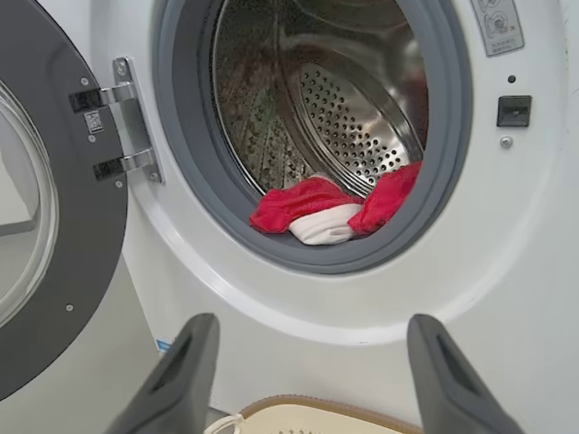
**Check whether the distance from the camera to the point at (x=341, y=336) exceeds 30 centimetres.**
Yep

**Please report the distance between the lens and the point at (x=555, y=14).**
29.9 centimetres

**how far past the point at (x=491, y=198) is the point at (x=381, y=49), depth-wise**
35.0 centimetres

**What's the straight distance from the point at (x=491, y=198) over to the point at (x=381, y=49)?**
42.3 centimetres

